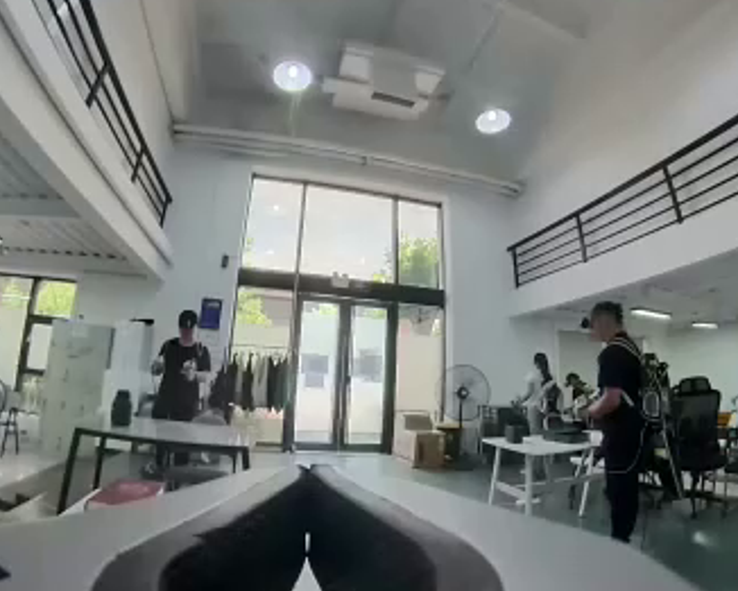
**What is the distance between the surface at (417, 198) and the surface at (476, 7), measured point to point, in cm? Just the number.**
318

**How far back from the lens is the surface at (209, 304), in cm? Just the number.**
454

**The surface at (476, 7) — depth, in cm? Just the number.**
382

